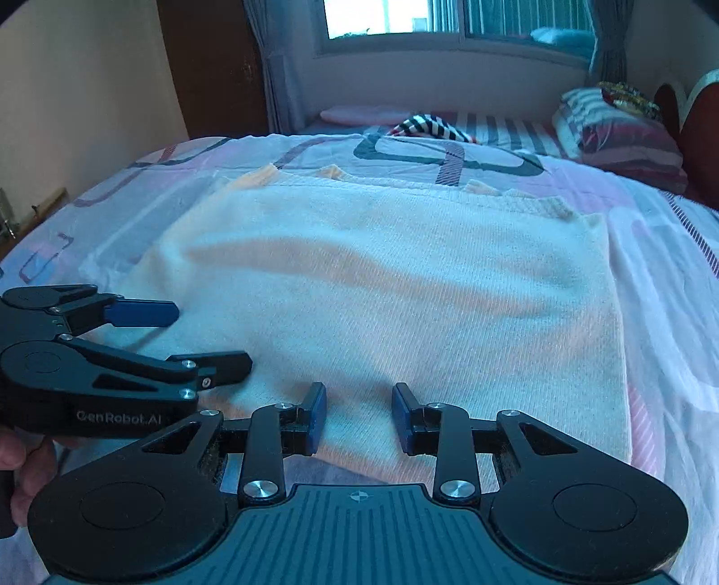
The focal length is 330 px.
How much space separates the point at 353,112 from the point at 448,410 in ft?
5.996

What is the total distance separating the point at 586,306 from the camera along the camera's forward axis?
0.169 m

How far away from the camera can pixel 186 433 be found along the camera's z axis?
0.077 m

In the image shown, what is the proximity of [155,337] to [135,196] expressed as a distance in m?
0.366

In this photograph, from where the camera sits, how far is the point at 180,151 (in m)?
0.556

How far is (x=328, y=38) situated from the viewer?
1.527 m

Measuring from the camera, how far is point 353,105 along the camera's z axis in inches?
66.07

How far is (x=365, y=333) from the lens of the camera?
0.191 metres

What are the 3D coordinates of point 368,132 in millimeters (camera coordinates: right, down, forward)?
(37, -819, 1384)

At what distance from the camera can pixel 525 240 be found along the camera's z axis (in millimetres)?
229

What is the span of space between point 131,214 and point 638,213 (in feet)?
2.110

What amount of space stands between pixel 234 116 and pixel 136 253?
221.5 cm

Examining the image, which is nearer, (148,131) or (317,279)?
(317,279)

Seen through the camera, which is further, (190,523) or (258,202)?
(258,202)

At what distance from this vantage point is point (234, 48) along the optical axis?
157.7 centimetres

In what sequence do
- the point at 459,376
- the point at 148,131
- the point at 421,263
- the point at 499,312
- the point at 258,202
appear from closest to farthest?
the point at 459,376 → the point at 499,312 → the point at 421,263 → the point at 258,202 → the point at 148,131

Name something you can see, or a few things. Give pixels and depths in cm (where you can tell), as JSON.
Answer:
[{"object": "window", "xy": [449, 17]}, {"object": "striped cloth", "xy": [427, 126], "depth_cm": 81.4}]

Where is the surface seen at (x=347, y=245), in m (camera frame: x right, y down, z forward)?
(-0.009, -0.045, 0.227)
